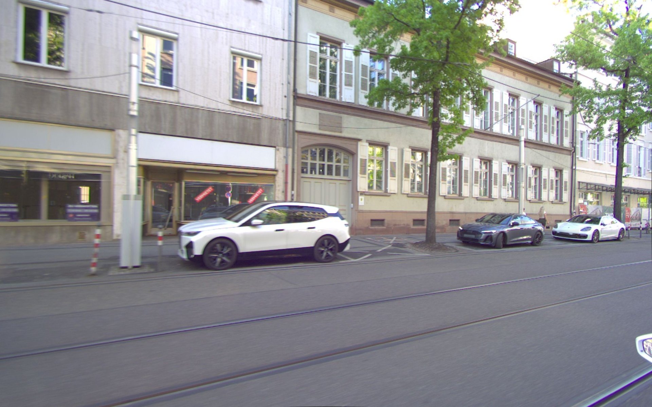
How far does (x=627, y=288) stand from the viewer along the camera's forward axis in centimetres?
652

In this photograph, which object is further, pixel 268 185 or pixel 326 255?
pixel 268 185

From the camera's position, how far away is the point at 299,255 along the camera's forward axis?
10.2 meters

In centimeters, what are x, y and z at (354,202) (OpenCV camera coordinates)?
(128, -14, 1659)

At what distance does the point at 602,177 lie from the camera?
29.6 meters

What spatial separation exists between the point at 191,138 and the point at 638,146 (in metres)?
41.8

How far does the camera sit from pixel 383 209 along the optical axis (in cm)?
1742

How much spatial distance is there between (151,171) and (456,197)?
53.9 ft

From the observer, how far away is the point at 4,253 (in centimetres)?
895

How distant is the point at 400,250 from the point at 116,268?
346 inches

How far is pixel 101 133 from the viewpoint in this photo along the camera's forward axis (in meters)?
11.5

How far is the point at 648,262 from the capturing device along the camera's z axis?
10.2 m

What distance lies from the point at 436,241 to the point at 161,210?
20.9 m

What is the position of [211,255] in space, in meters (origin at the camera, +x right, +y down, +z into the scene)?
(-2.87, 1.17, 8.21)

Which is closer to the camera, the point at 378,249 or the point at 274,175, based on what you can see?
the point at 378,249

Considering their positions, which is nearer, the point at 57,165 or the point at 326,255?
the point at 326,255

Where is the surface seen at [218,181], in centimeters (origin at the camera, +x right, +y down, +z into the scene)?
(-452, -96, 1379)

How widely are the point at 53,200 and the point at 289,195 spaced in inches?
523

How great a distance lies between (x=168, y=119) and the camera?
40.7 feet

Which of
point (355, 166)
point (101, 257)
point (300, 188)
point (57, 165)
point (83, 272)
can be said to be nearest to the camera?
point (83, 272)

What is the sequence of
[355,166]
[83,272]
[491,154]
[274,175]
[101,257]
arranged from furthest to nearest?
[491,154] → [355,166] → [274,175] → [101,257] → [83,272]

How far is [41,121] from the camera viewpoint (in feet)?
34.9

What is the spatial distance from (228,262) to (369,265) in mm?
3708
